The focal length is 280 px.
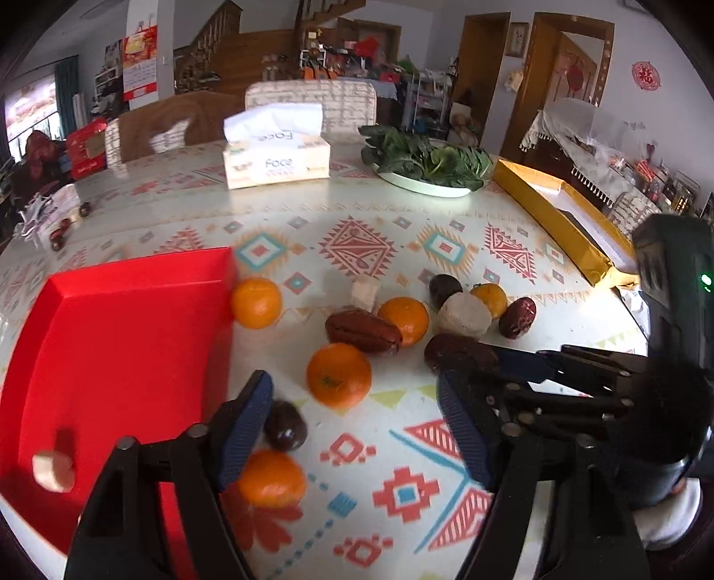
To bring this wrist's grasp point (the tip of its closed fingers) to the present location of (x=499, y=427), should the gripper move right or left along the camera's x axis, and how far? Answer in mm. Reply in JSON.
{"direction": "right", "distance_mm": 46}

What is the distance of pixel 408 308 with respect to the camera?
0.175 m

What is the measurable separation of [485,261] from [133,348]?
336mm

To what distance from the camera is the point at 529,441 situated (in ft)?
0.210

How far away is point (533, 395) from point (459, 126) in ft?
12.252

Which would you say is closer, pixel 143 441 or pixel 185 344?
pixel 143 441

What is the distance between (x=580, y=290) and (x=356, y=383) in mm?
315

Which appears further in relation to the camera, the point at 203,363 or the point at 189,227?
the point at 189,227

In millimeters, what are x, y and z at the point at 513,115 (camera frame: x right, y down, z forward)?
(1552, -1827, 1908)

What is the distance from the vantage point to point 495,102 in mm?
2144

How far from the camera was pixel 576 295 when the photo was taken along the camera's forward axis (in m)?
0.252

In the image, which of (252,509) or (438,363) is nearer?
(252,509)

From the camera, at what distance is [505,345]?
0.196 metres

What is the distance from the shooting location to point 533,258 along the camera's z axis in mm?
289

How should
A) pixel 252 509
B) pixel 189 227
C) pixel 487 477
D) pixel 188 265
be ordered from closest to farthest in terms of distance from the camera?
1. pixel 487 477
2. pixel 252 509
3. pixel 188 265
4. pixel 189 227

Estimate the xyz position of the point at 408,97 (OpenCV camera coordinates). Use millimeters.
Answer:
(743, -2858, 3043)

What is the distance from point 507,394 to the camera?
0.109 metres

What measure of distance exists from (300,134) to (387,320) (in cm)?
29.3

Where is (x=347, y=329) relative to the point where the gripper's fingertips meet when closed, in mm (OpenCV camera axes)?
(-5, -18, 30)

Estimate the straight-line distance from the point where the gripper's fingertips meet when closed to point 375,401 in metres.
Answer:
0.042

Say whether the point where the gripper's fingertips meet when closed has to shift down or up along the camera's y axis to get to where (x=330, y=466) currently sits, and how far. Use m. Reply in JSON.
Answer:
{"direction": "down", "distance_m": 0.056}

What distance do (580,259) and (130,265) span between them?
0.516 m

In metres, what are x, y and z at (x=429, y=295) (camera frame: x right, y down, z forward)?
(0.062, -0.005, 0.225)

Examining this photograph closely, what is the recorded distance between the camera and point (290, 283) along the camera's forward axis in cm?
21.9

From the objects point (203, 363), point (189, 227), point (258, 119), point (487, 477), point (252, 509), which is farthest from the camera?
point (258, 119)

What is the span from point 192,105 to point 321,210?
0.699 metres

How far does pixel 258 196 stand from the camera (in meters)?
0.313
